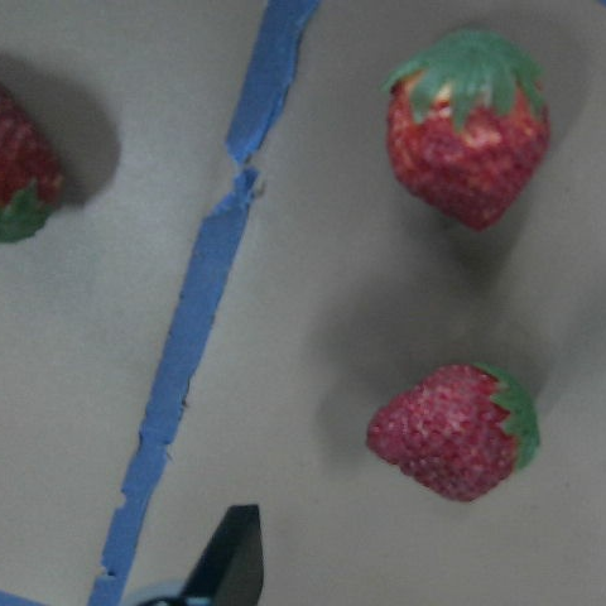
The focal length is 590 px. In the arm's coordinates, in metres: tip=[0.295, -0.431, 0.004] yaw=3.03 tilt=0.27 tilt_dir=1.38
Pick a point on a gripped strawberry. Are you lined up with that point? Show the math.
Gripped strawberry: at (457, 432)
Going straight down, the gripper lands at: (433, 494)
Gap right in the picture ≈ 0.004 m
Gap up in the picture ≈ 0.041 m
Picture right, in the arm's axes = (cos(yaw), sin(yaw)) = (cos(3.03), sin(3.03)) = (-0.994, 0.111)
Picture up, in the arm's axes = (-sin(yaw), cos(yaw)) = (-0.111, -0.994)
Move = gap right × picture right + gap up × picture up = 0.004 × (-0.994, 0.111) + 0.041 × (-0.111, -0.994) = (-0.009, -0.040) m
Goal = tip + move = (0.295, -0.431) + (-0.009, -0.040) = (0.286, -0.471) m
Distance to move = √((-0.009)² + (-0.040)²) = 0.041 m
Lined up (within 0.02 m)? 0.041 ≥ 0.02, so no
